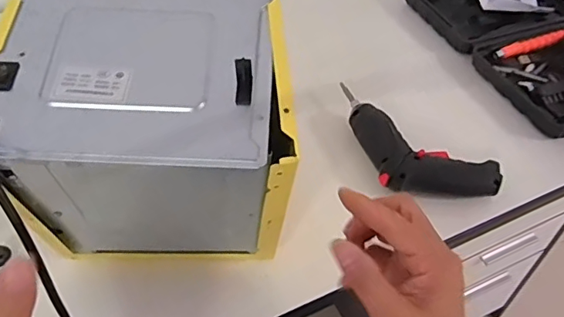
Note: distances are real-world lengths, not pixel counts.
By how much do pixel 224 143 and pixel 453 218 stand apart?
0.335m

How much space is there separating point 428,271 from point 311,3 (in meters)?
0.549

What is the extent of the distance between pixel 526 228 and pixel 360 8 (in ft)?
1.612

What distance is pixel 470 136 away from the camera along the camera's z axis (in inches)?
24.95

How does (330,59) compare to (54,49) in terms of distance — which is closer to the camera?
(54,49)

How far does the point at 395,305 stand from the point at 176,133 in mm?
170

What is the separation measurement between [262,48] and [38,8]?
16.0 centimetres

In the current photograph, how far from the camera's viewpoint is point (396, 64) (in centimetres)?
72.4

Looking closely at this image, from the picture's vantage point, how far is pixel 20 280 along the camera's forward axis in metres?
0.260

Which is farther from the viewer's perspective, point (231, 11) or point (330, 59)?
point (330, 59)

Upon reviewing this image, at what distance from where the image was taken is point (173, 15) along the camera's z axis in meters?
0.364

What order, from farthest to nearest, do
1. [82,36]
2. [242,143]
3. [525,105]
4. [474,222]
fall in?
[525,105] > [474,222] > [82,36] > [242,143]

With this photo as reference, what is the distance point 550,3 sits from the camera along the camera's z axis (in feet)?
2.667

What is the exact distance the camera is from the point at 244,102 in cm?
32.7

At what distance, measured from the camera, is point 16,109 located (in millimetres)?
323

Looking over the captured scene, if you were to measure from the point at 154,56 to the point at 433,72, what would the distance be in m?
0.473

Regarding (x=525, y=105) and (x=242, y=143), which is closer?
(x=242, y=143)

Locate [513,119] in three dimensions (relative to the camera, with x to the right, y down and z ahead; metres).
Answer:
(0.286, -0.049, 0.648)

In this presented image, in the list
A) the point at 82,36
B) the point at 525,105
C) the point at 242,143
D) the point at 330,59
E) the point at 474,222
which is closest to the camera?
the point at 242,143

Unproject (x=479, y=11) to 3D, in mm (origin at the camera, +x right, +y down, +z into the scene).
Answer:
(294, -218, 780)

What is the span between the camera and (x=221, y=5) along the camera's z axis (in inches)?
14.50

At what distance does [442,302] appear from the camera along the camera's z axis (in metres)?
0.315

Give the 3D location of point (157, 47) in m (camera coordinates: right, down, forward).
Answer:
(-0.083, -0.074, 0.348)
